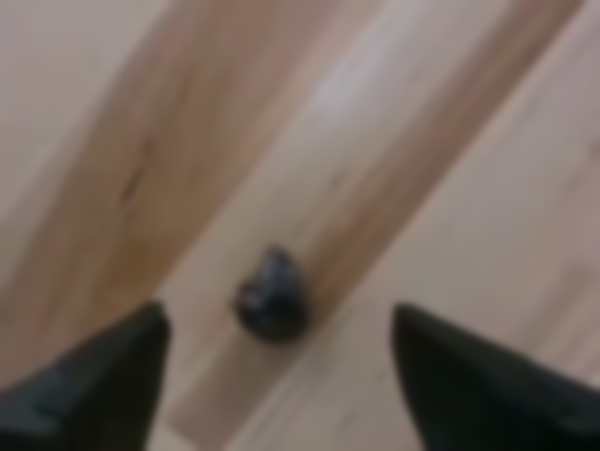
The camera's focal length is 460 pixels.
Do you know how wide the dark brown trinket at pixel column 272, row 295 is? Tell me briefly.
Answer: I'd put it at 20 mm.
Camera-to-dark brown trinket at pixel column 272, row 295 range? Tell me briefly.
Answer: Somewhere near 123 mm.
